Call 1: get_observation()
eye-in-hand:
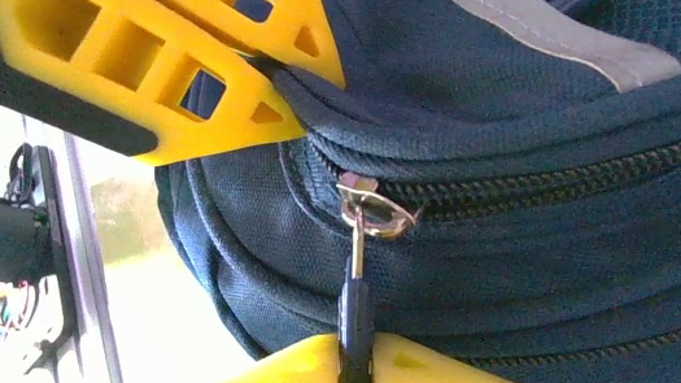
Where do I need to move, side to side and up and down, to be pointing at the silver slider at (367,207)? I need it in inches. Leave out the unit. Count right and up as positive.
0.1, 1.2
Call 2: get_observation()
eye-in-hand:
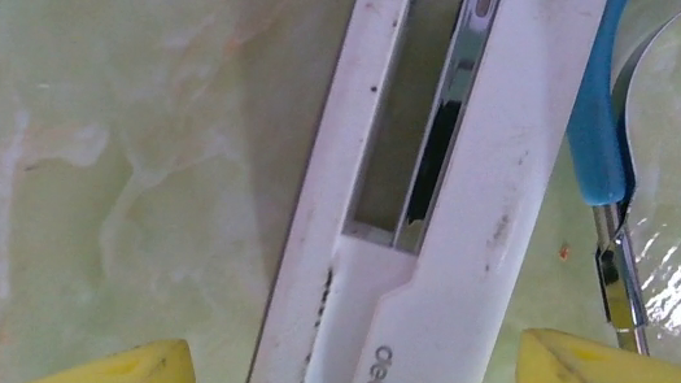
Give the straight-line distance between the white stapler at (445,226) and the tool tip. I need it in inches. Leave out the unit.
1.3
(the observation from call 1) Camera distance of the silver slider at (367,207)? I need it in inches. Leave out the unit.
3.4
